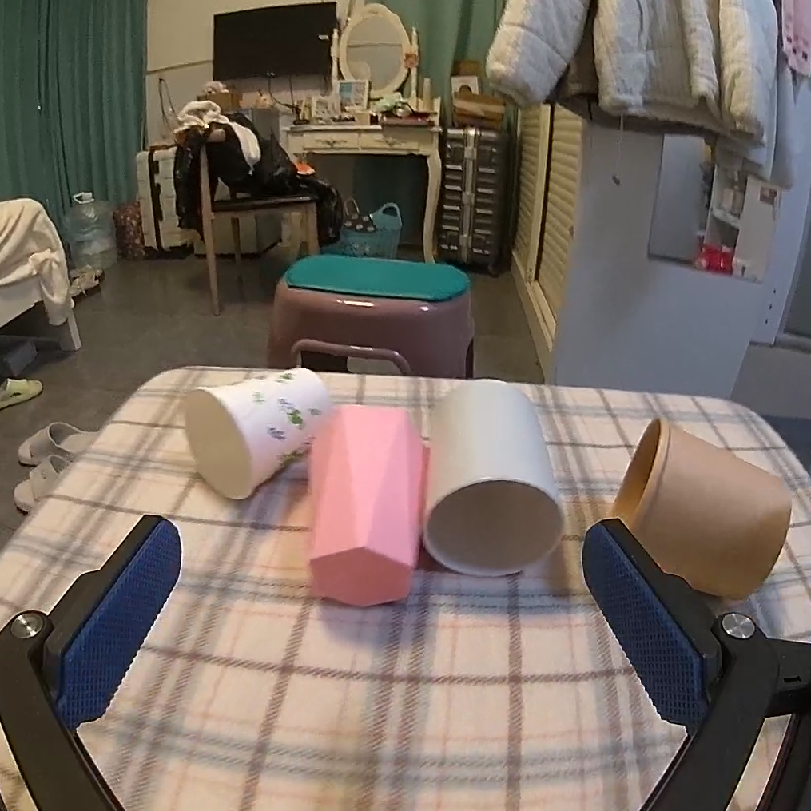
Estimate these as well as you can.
Seen through the back of a slide of this image, which side holds the brown paper cup @ (701, 507), right or left?
left

Does the white cabinet @ (648, 264) come after or before the image centre in a left-to-right scan?
after

Which way should the camera turn, left or right, for the brown paper cup @ (701, 507) to still be visible after whatever is at the centre of the current view has left the frame?
right

Suppose the image is cut down the middle and the two halves trade places. Would the white leaf-print cup @ (253, 430) then sit in the right-hand half?
yes

